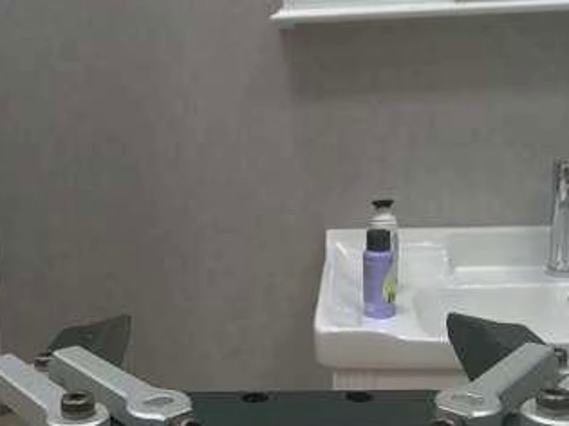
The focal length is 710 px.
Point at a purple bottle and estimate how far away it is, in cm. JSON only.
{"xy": [378, 257], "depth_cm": 98.3}
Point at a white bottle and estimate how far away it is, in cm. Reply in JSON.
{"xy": [382, 221], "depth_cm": 110.3}
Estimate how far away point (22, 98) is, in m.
1.355
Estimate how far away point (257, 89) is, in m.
1.293
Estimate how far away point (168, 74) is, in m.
1.313
